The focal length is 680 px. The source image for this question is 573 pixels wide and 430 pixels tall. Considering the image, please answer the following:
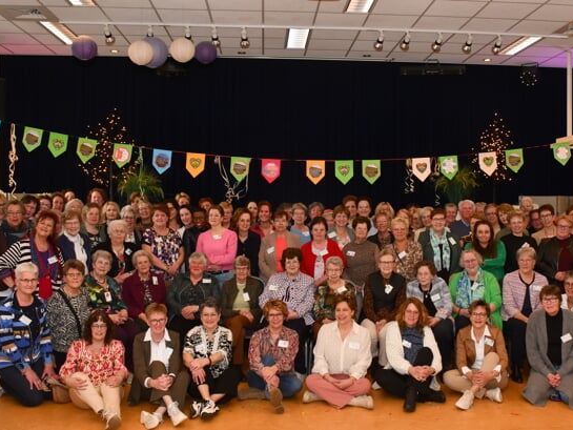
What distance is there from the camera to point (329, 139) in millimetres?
10802

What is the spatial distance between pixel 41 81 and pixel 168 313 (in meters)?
6.18

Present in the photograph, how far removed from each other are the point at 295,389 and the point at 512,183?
284 inches

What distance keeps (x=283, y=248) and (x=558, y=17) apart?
4.29 metres

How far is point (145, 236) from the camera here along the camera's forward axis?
6177mm

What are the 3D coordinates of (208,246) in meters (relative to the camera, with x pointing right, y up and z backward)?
(-0.70, -0.28, -6.12)

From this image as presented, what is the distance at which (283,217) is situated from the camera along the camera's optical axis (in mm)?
6259

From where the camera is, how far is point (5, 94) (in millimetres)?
9647

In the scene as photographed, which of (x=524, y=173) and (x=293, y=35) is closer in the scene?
(x=293, y=35)

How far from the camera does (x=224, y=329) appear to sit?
5142mm

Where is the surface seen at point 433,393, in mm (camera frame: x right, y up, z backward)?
(1111, -1350, -5060)

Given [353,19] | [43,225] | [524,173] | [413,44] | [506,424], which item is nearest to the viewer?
[506,424]

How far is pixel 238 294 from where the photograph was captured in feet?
18.8

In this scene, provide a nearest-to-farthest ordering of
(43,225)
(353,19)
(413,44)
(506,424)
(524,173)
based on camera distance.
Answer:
1. (506,424)
2. (43,225)
3. (353,19)
4. (413,44)
5. (524,173)

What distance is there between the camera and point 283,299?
564cm

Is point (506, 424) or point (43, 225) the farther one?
point (43, 225)

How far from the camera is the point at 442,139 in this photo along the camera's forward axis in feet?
35.9

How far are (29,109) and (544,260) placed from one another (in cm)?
793

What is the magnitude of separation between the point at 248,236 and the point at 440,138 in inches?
217

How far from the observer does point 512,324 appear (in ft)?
18.5

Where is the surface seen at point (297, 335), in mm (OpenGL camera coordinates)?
(81, -926, -5172)

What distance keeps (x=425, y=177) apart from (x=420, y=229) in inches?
114
